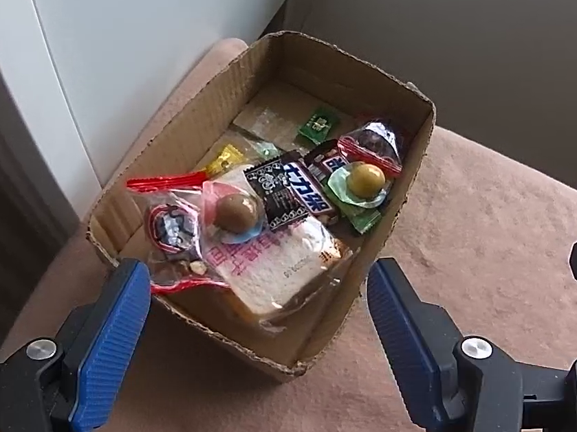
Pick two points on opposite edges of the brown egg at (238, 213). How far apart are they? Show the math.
Real size ~ 2.9 cm
Edges: (215, 213), (259, 213)
Size in pixels = 259 - 215 = 44 px
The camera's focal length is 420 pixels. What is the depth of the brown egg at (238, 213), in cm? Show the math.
Depth = focal length * real size / size in pixels = 420 * 2.9 / 44 = 27.7 cm
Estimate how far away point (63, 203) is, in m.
0.293
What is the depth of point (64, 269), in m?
0.301
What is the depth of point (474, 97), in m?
0.830
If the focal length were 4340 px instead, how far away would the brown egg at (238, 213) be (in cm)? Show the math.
Depth = focal length * real size / size in pixels = 4340 * 2.9 / 44 = 286.0 cm
